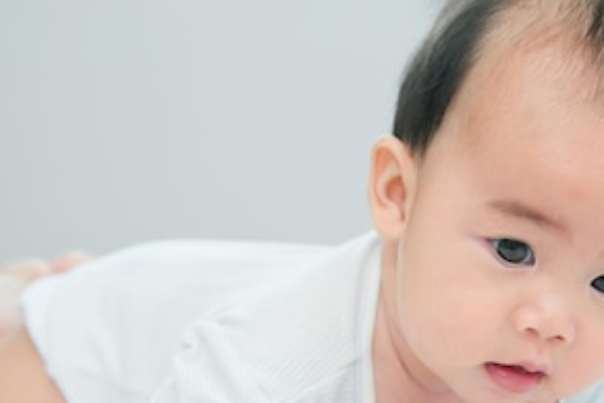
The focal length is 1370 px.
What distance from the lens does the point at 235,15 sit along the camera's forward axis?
8.59 ft

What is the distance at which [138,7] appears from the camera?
103 inches

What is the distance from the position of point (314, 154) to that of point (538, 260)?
166 centimetres

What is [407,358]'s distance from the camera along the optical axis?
3.75 ft

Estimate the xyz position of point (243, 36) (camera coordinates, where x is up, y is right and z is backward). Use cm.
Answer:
(31, -11, -262)

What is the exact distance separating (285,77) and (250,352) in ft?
5.08

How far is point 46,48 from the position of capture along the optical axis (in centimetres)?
263

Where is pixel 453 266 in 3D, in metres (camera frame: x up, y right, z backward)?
(-0.05, 0.11, -1.01)

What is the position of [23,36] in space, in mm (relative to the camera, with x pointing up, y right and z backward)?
(312, -526, -2630)

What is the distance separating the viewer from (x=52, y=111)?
8.66 ft

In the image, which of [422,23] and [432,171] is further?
[422,23]

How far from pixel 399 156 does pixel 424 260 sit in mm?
97

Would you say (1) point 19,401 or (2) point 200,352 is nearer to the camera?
(2) point 200,352

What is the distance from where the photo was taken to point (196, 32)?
2620mm

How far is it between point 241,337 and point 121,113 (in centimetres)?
156

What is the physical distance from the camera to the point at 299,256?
141 centimetres

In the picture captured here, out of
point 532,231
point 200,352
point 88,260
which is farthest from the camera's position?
point 88,260

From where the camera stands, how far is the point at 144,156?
104 inches

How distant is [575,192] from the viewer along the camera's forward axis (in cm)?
95

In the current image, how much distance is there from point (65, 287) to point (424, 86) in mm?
557

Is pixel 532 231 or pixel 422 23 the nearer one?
pixel 532 231

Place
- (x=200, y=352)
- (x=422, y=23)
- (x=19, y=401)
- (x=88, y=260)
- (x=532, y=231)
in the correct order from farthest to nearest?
(x=422, y=23) > (x=88, y=260) > (x=19, y=401) > (x=200, y=352) > (x=532, y=231)

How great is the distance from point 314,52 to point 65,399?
1.35 metres
